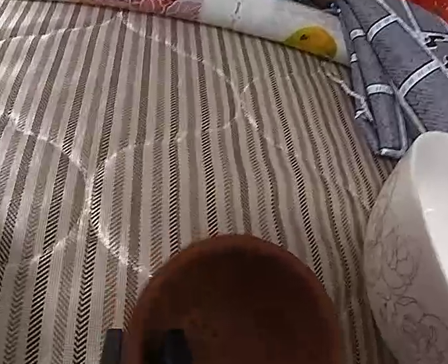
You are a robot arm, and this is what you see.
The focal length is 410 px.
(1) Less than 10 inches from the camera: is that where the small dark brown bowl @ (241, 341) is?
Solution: Yes
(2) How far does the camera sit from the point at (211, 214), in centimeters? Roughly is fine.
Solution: 17
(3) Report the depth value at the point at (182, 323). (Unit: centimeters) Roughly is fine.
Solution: 12
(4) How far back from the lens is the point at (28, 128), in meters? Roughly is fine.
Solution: 0.17
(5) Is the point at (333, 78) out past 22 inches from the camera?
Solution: No
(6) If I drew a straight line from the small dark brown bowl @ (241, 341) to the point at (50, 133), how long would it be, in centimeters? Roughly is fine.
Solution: 12
